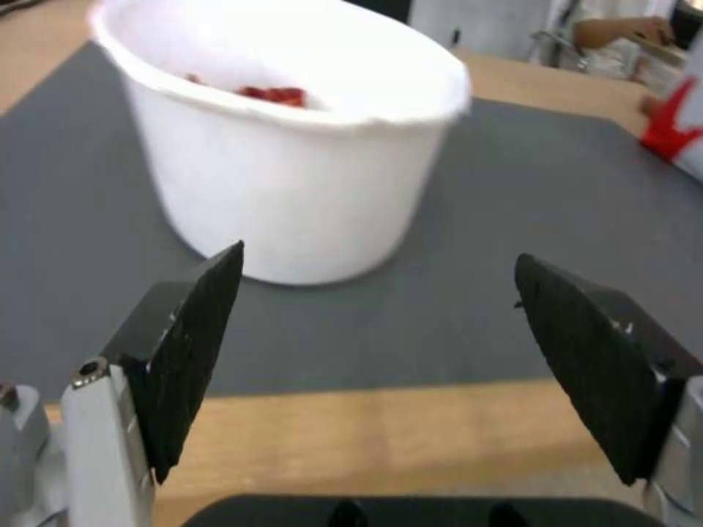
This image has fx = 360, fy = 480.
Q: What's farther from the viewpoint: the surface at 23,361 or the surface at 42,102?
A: The surface at 42,102, by depth.
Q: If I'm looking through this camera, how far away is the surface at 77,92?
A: Its depth is about 12.9 in.
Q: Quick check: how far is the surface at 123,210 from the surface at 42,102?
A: The distance is about 6.0 in.
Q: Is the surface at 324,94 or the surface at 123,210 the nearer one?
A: The surface at 123,210.
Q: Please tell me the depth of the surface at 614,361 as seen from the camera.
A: Roughly 3.3 in.
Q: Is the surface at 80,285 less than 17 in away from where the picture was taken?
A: Yes.
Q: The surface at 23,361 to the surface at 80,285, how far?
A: Roughly 1.6 in in a straight line.
